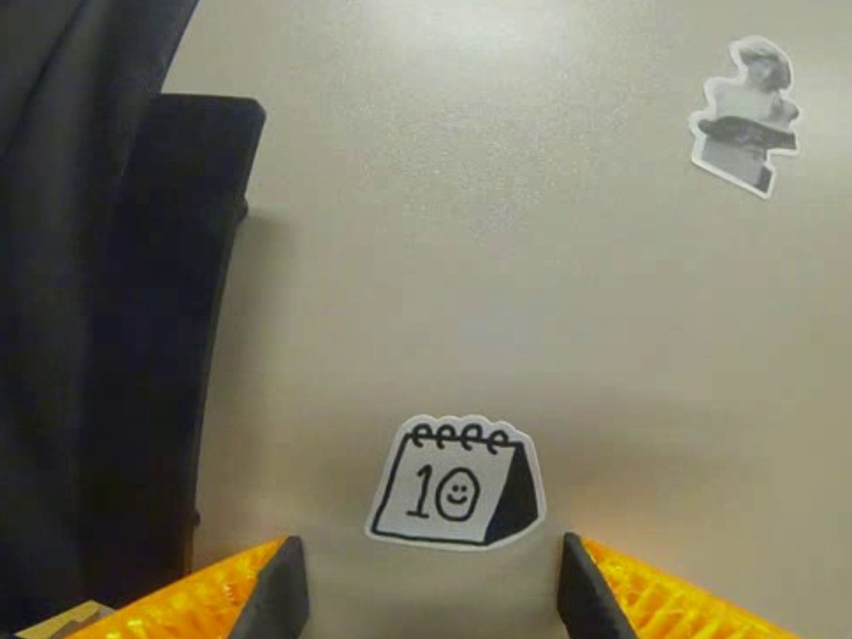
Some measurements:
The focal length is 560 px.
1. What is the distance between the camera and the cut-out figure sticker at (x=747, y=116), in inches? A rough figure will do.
6 inches.
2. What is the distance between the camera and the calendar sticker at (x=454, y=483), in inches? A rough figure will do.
6 inches.
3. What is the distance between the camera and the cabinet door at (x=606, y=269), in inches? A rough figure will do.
6 inches.
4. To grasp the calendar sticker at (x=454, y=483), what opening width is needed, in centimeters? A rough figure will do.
Approximately 4 centimeters.
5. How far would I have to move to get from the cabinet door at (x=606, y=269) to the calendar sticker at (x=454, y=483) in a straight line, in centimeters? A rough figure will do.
Somewhere around 8 centimeters.
